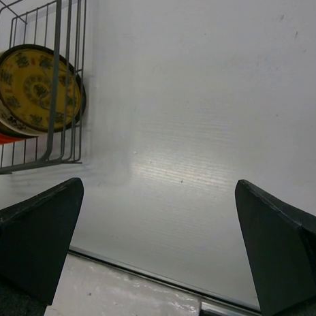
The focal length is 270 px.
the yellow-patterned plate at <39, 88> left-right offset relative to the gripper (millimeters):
left: 203
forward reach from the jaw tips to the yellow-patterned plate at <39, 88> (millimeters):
283
